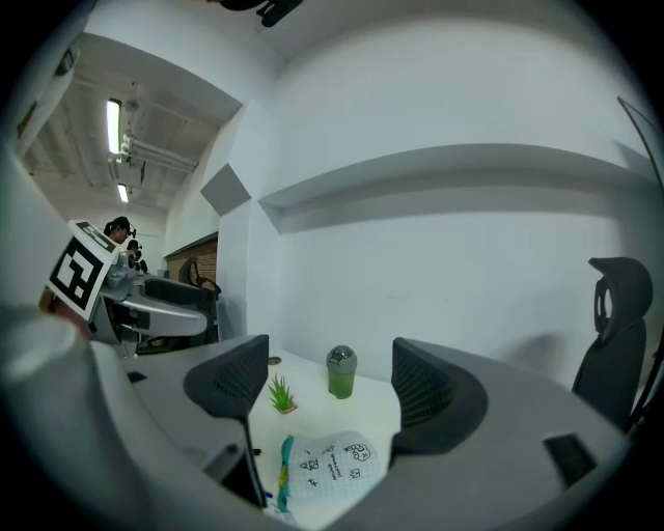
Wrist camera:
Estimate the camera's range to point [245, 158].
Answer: 627 mm from the camera.
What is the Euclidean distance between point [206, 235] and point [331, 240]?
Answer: ~1214 mm
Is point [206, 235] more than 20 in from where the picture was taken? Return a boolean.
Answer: true
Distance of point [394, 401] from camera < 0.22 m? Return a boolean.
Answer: false
